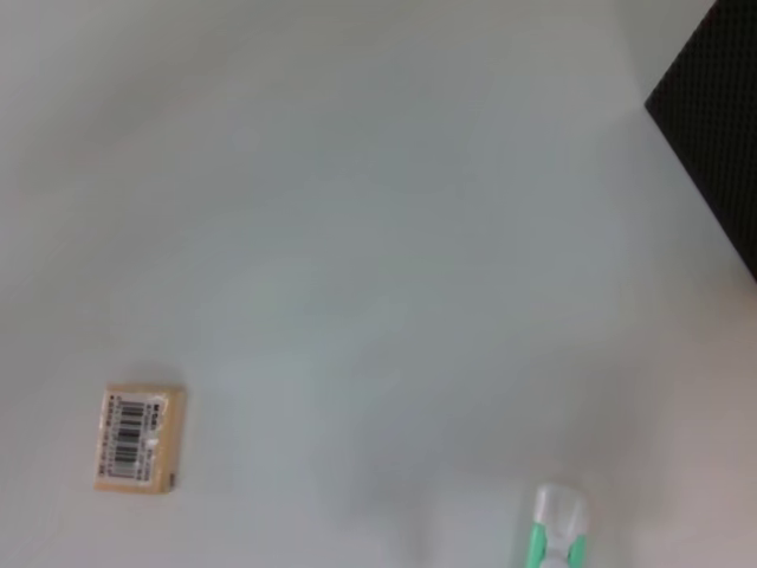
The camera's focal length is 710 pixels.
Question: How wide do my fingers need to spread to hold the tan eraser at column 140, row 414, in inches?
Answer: 0.9 inches.

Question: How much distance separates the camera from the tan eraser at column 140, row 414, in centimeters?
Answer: 21.7 centimeters.

